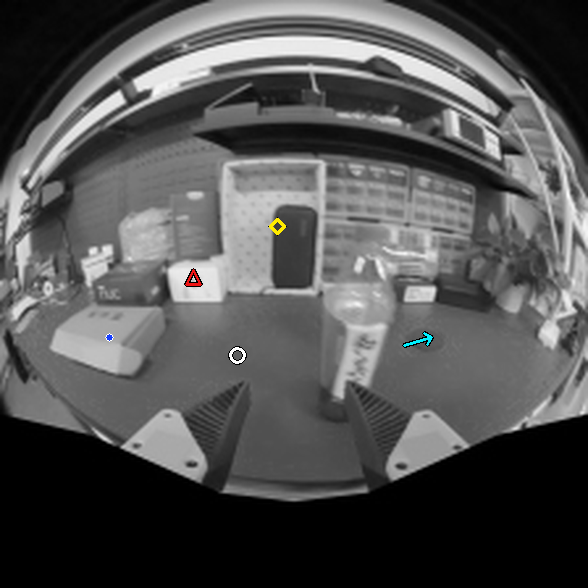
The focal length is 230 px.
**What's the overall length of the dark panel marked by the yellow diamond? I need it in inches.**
8 inches

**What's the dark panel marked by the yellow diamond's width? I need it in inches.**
4 inches

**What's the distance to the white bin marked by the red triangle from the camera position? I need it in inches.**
21 inches

